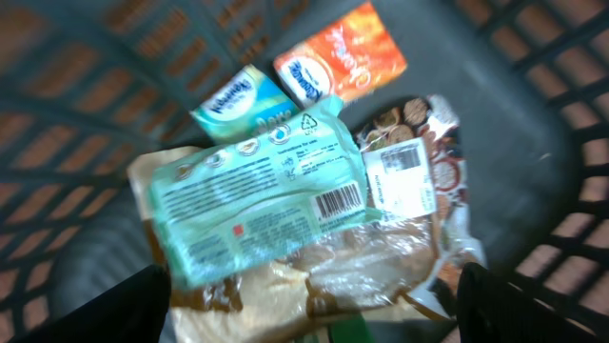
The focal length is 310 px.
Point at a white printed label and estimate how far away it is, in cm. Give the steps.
Position in the image: (396, 163)
Endpoints: (392, 144), (408, 217)
Span in pixels = √((408 - 392)² + (217 - 144)²) = 75 px
Physical span ≈ 4.8 cm
Depth = focal length × physical span / span in pixels = 310 × 4.8 / 75 = 19.8 cm
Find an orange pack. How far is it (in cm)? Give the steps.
Position in the image: (347, 60)
Endpoints: (292, 94), (390, 34)
Span in pixels = √((390 - 292)² + (94 - 34)²) = 115 px
Physical span ≈ 7.6 cm
Depth = focal length × physical span / span in pixels = 310 × 7.6 / 115 = 20.5 cm
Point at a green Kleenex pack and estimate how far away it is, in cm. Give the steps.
Position in the image: (250, 198)
Endpoints: (159, 237), (360, 154)
Span in pixels = √((360 - 159)² + (237 - 154)²) = 217 px
Physical span ≈ 12.6 cm
Depth = focal length × physical span / span in pixels = 310 × 12.6 / 217 = 18.0 cm
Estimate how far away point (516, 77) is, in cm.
21.8
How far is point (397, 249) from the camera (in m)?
0.203
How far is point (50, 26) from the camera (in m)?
0.097
